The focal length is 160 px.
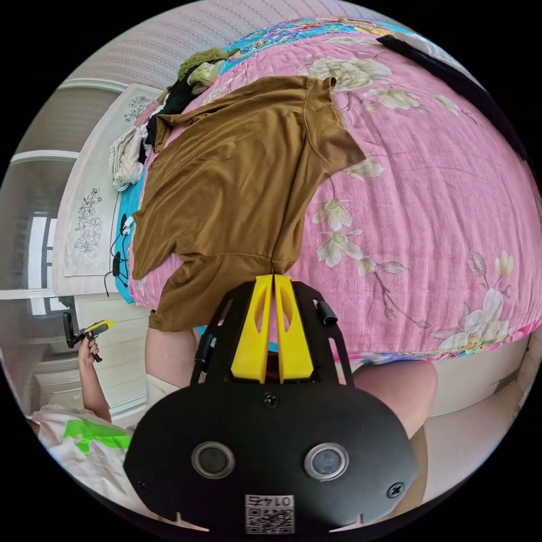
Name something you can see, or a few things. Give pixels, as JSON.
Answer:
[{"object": "quilted cover", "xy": [429, 224]}]

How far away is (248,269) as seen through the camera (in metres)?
0.219

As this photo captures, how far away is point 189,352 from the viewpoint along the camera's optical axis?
1.514 ft

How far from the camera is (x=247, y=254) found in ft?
0.711

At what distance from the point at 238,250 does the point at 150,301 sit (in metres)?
0.462

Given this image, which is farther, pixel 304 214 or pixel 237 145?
pixel 237 145

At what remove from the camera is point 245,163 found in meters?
0.218

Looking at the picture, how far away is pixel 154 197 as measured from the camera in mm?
384

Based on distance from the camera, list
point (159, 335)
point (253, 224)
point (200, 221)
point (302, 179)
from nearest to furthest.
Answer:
1. point (302, 179)
2. point (253, 224)
3. point (200, 221)
4. point (159, 335)

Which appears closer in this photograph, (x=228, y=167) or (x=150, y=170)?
(x=228, y=167)

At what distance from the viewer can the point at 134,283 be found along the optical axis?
1.759 feet

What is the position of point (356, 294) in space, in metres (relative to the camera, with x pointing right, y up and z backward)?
(0.095, -0.020, -0.158)

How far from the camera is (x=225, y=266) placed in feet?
0.773

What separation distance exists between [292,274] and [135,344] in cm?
163.6

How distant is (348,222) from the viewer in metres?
0.159

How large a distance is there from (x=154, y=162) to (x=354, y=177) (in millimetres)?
759

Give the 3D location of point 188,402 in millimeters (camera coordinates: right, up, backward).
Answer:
(-29, -45, -41)

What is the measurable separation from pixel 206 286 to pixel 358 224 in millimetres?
248
